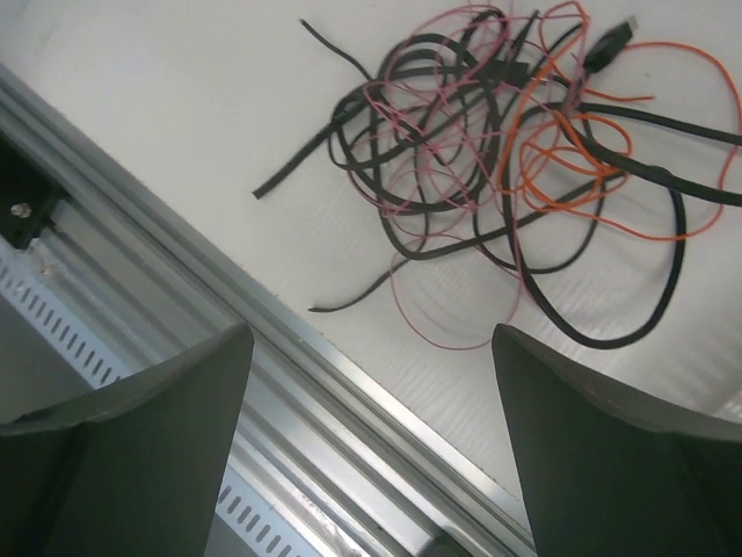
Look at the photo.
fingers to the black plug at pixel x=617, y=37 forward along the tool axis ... 19.2cm
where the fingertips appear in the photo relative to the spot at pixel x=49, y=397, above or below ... above
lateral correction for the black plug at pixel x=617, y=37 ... right
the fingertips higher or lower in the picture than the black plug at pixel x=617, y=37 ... lower
